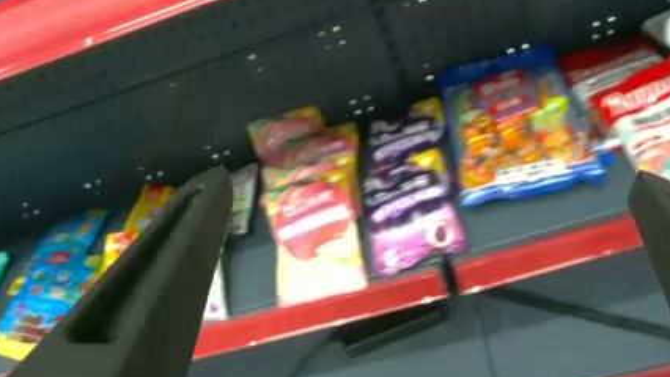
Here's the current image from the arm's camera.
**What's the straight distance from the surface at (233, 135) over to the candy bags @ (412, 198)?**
30.7cm.

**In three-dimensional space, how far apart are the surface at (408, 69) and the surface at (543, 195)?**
25.9cm.

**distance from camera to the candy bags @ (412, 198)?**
61.7cm.

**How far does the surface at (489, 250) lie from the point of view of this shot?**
55.6cm.

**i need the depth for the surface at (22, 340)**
69.0cm.

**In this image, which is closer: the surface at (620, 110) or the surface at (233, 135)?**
The surface at (620, 110).

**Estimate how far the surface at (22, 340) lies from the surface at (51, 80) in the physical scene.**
32.8cm.

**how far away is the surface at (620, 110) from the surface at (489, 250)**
21.7cm.

